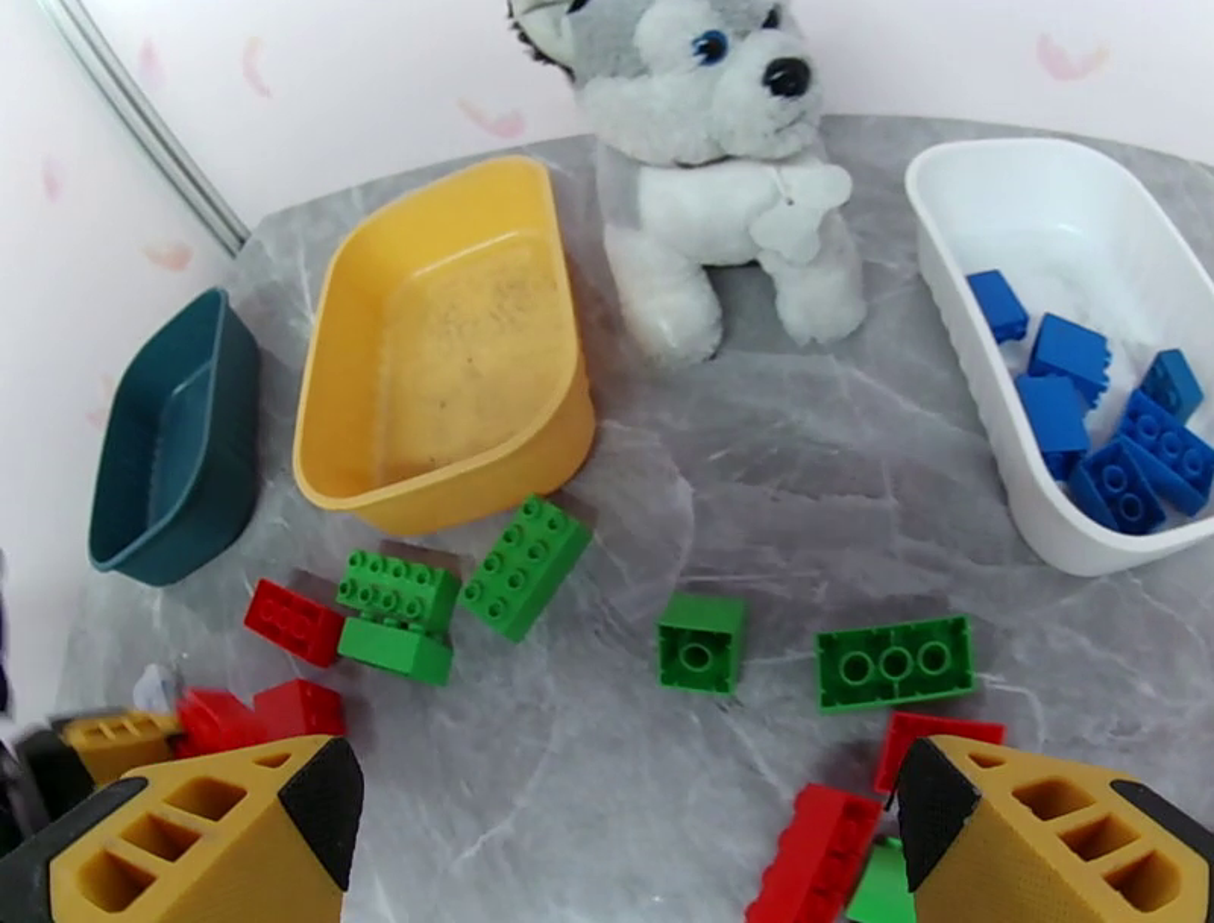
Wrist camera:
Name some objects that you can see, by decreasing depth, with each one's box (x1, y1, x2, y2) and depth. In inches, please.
1. teal plastic bin: [90, 288, 259, 586]; 17.1 in
2. yellow plastic bin: [294, 156, 595, 534]; 15.0 in
3. green toy brick: [337, 550, 460, 635]; 12.0 in
4. red toy brick: [244, 580, 344, 668]; 12.0 in
5. white plastic bin: [906, 138, 1214, 575]; 11.9 in
6. green toy brick: [460, 496, 590, 642]; 11.4 in
7. blue toy brick: [967, 270, 1029, 343]; 11.0 in
8. red toy brick: [253, 680, 346, 739]; 10.6 in
9. green toy brick: [338, 618, 454, 686]; 10.6 in
10. green toy brick: [657, 592, 745, 695]; 9.7 in
11. blue toy brick: [1027, 314, 1111, 407]; 9.7 in
12. blue toy brick: [1015, 375, 1091, 481]; 9.2 in
13. blue toy brick: [1068, 437, 1165, 536]; 8.6 in
14. green toy brick: [816, 615, 976, 714]; 8.6 in
15. husky plush toy: [510, 0, 866, 364]; 8.3 in
16. red toy brick: [745, 785, 882, 923]; 7.1 in
17. green toy brick: [847, 838, 917, 923]; 6.8 in

